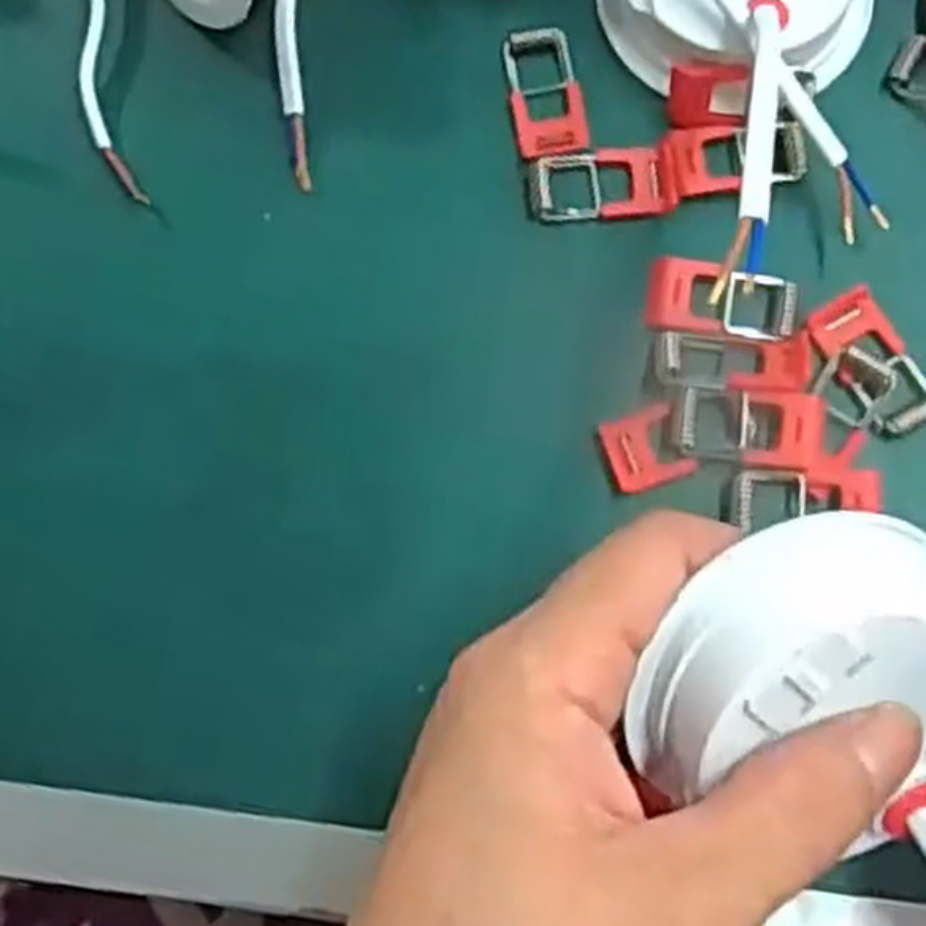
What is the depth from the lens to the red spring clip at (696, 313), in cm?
31.8
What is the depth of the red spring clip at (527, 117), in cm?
33.2
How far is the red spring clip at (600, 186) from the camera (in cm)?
32.5
